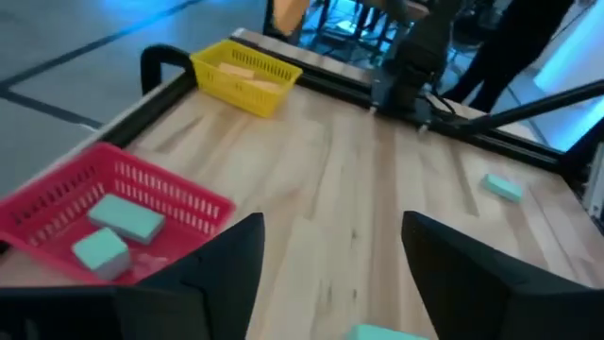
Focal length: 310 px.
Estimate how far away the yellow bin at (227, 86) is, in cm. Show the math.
Real span ≈ 16.1 cm
Opposite edges: (191, 54), (286, 95)
Span in pixels = sqrt((286 - 191)^2 + (95 - 54)^2) = 103 px
Distance = focal length * real span / span in pixels = 310 * 16.1 / 103 = 48.5 cm
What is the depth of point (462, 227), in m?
0.432
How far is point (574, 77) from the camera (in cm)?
335.9
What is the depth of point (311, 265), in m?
0.325
